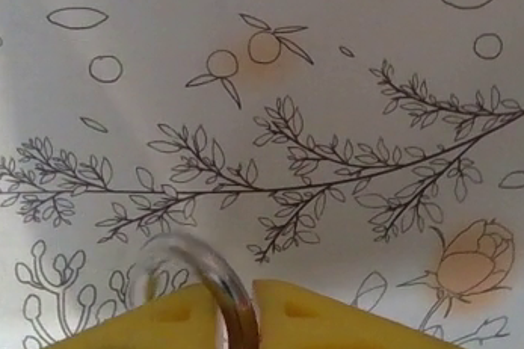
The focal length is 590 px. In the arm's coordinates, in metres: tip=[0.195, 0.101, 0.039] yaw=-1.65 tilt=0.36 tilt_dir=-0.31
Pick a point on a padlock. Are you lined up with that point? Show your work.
Padlock: at (184, 251)
Going straight down, the gripper lands at: (223, 244)
Gap right in the picture ≈ -0.008 m
Gap up in the picture ≈ -0.001 m
Picture right, in the arm's axes = (cos(yaw), sin(yaw)) = (cos(-1.65), sin(-1.65)) = (-0.079, -0.997)
Picture up, in the arm's axes = (-sin(yaw), cos(yaw)) = (0.997, -0.079)
Move = gap right × picture right + gap up × picture up = -0.008 × (-0.079, -0.997) + (-0.001) × (0.997, -0.079) = (0.000, 0.008) m
Target = tip + move = (0.195, 0.101) + (0.000, 0.008) = (0.195, 0.109) m
Distance to move = √(0.000² + 0.008²) = 0.008 m
Lined up (within 0.02 m)? 0.008 < 0.02, so yes
